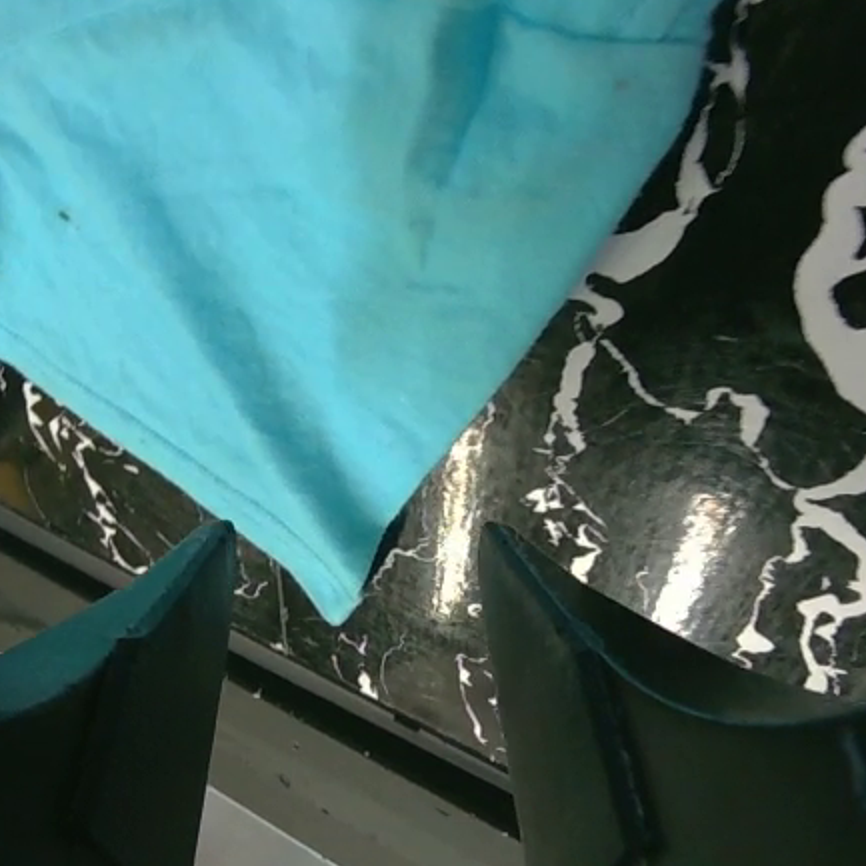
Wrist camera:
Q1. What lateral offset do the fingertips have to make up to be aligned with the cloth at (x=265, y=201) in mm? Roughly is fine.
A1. 18 left

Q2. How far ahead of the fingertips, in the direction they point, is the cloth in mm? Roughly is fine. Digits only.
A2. 56

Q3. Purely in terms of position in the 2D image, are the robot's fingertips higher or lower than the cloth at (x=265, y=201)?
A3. lower

